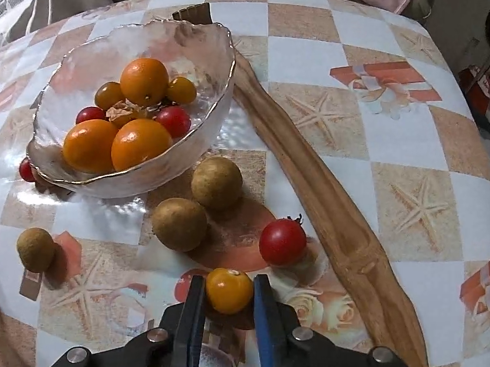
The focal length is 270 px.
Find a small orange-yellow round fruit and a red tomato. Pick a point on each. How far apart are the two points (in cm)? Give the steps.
Small orange-yellow round fruit: at (228, 288), depth ≈ 11.2 cm
Red tomato: at (283, 239), depth ≈ 11.5 cm
Gap across the image ≈ 3.2 cm
Depth gap = 11.5 - 11.2 = 0.3 cm
Total distance = √(gap across the image² + depth gap²) = √(3.2² + 0.3²) = 3.2 cm
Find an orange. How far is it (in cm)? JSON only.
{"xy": [143, 139], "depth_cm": 12.3}
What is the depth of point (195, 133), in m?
0.108
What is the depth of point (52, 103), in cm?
13.5
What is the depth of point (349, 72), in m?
0.173
